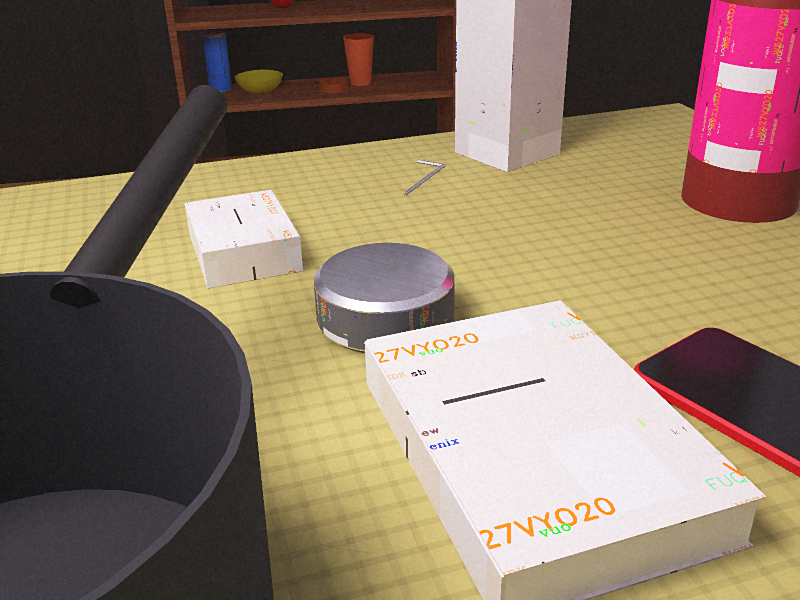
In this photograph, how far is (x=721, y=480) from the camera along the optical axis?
347mm

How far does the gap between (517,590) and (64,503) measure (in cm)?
20.7

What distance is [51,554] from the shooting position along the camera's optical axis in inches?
13.87

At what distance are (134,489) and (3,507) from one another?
0.058m

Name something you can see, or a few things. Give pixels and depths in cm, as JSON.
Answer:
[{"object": "box", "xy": [243, 238], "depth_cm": 56.2}, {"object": "hex key", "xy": [426, 177], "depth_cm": 71.9}]

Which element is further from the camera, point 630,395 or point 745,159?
point 745,159

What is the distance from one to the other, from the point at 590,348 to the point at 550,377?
3.5cm

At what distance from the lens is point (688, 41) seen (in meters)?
3.195

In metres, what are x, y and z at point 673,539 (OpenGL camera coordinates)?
(0.109, -0.096, -0.334)

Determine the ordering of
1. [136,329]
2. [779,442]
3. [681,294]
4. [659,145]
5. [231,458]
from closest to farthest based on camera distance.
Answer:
[231,458]
[136,329]
[779,442]
[681,294]
[659,145]

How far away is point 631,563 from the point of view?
1.090 feet

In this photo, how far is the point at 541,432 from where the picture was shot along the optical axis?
0.377 meters

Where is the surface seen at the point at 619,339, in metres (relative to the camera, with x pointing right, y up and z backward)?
(0.130, -0.023, -0.495)

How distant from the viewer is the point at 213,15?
6.020 feet

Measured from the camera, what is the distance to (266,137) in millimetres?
3108

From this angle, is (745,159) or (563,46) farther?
(563,46)

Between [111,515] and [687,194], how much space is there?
49.3cm

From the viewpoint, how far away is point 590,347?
1.431 ft
